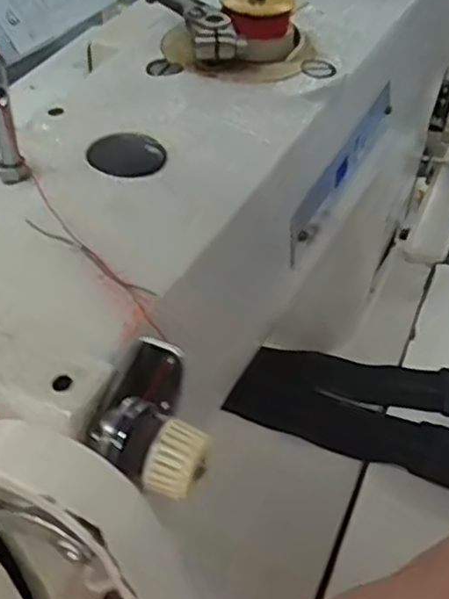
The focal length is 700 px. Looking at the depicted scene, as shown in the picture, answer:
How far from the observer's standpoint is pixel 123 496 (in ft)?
0.407

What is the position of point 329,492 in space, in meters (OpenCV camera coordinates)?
(0.056, 0.103, 0.374)

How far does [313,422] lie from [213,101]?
220 millimetres

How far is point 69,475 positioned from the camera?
0.401 ft

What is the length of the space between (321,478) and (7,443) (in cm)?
28.1

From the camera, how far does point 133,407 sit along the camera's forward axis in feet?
0.444

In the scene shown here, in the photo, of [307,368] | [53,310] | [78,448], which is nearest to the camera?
[78,448]

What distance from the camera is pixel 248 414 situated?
1.300 ft

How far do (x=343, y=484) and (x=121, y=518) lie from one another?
27.1cm

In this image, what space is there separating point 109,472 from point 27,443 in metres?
0.015

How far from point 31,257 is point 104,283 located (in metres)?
0.017

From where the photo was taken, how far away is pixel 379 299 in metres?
0.467

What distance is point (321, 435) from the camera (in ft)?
1.274

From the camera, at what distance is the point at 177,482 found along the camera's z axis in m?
0.128

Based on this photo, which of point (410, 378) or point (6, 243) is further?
point (410, 378)

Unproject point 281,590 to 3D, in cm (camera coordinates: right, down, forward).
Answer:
(2.7, 14.1, 33.8)

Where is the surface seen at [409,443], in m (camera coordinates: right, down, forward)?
(0.100, 0.079, 0.386)

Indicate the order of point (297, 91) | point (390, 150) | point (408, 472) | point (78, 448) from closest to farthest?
1. point (78, 448)
2. point (297, 91)
3. point (408, 472)
4. point (390, 150)

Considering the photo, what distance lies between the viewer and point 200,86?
21.9cm

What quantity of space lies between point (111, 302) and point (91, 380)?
2.3 cm

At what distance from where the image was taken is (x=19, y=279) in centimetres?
14.9

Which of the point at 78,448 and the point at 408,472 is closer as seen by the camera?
the point at 78,448

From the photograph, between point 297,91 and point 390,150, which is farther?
point 390,150
